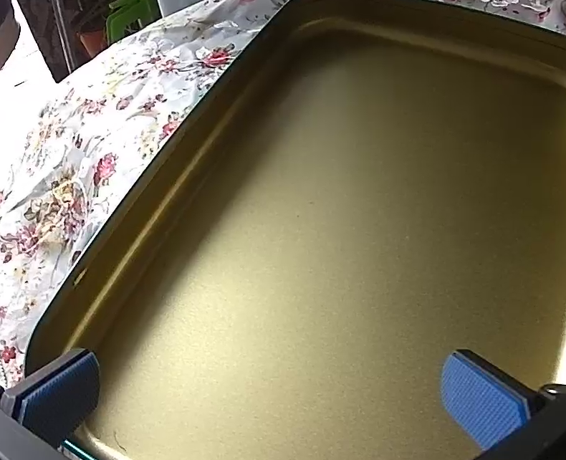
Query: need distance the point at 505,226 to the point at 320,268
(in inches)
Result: 4 in
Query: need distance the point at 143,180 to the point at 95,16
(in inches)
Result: 29 in
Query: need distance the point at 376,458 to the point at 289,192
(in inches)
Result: 5 in
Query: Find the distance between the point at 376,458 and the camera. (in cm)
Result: 19 cm
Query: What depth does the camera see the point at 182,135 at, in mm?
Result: 259 mm
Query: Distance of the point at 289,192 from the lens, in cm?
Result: 27 cm
